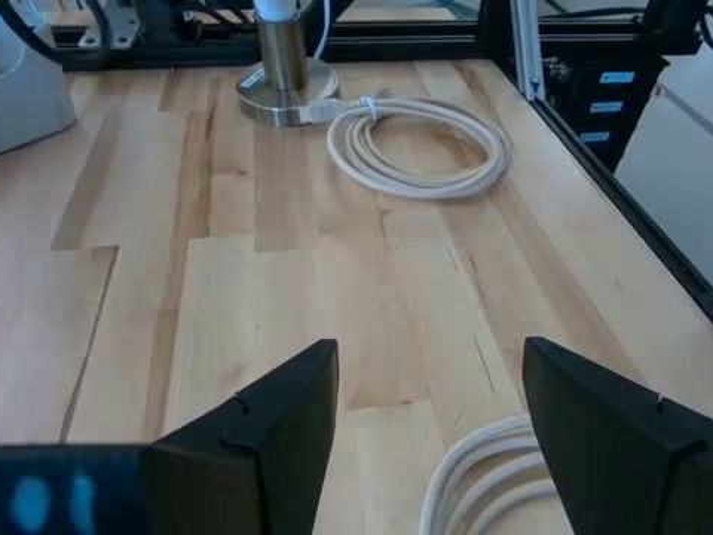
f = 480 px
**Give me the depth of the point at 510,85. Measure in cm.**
Estimated at 51.9 cm.

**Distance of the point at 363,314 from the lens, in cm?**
Depth: 28.7 cm.

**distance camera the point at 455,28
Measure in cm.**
About 57.8 cm from the camera.

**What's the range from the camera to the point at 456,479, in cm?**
The point at 456,479 sits about 20.7 cm away.

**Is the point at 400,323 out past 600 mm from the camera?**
No

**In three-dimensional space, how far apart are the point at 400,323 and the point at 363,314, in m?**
Just about 0.023 m.

